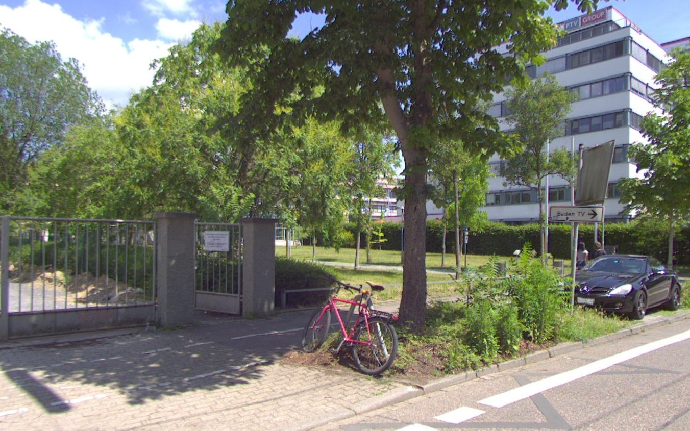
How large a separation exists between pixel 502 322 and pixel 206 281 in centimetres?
719

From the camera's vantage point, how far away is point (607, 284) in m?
9.99

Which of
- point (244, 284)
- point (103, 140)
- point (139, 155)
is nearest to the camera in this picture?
point (244, 284)

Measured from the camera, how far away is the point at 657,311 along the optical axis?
1169 centimetres

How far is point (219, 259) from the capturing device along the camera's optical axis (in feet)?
36.9

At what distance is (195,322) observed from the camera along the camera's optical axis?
8.96 m

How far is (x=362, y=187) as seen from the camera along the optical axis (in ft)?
56.9

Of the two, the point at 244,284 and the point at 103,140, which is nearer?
the point at 244,284

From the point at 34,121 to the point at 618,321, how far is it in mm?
31890

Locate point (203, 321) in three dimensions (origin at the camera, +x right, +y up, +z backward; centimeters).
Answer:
(-263, -189, -923)

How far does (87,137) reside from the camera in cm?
2125

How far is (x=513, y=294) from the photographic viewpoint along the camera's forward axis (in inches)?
324

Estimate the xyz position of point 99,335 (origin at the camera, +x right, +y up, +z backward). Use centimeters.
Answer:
(-390, -183, -782)

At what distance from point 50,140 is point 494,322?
1209 inches

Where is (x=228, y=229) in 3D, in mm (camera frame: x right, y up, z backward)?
(-2381, -285, -10210)

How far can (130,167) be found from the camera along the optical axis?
1353 centimetres

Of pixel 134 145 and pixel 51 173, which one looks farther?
pixel 51 173

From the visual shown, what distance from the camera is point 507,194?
179 feet

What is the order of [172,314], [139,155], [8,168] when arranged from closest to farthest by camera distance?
[172,314] < [139,155] < [8,168]

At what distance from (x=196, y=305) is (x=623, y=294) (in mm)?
8869

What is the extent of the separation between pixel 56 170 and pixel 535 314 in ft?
74.4

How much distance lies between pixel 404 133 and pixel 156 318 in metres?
5.32

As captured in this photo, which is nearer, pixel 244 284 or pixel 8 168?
pixel 244 284
